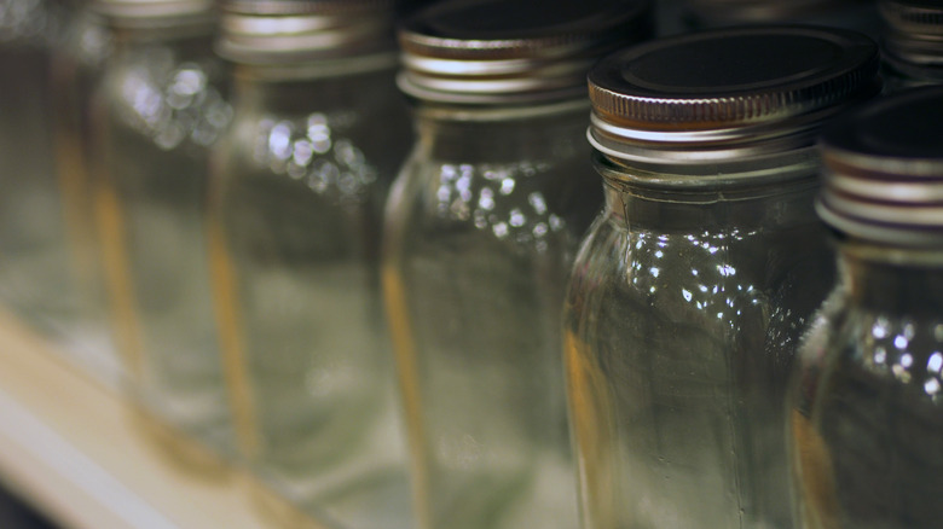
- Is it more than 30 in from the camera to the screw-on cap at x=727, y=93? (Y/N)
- N
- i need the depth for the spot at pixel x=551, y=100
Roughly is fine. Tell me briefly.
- The camera sees the spot at pixel x=551, y=100 at a depth of 53 cm.
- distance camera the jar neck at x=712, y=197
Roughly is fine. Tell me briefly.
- The jar neck at x=712, y=197 has a depth from the camera of 47 cm.
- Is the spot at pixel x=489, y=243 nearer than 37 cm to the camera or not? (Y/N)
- N
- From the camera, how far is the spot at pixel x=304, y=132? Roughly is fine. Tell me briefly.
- From the lens, the spot at pixel x=304, y=132 is about 64 cm away.
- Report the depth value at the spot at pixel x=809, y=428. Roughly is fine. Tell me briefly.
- The estimated depth of the spot at pixel x=809, y=428 from the camera is 44 cm.
